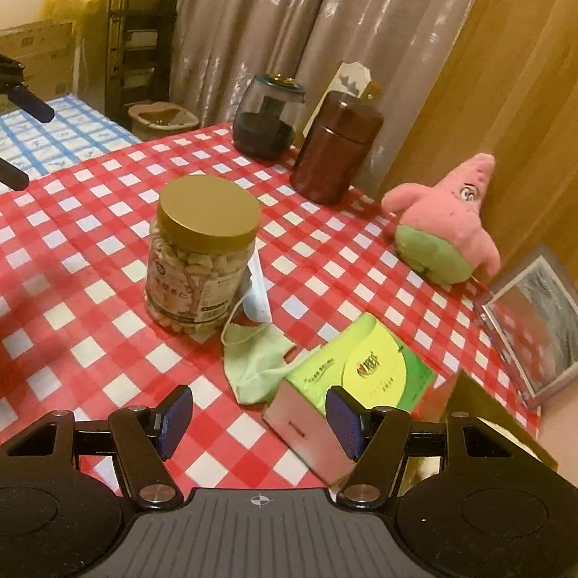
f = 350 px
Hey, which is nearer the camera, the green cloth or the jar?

the jar

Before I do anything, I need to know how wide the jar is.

9.3 cm

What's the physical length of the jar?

16.5 cm

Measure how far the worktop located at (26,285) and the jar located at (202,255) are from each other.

22.3 cm

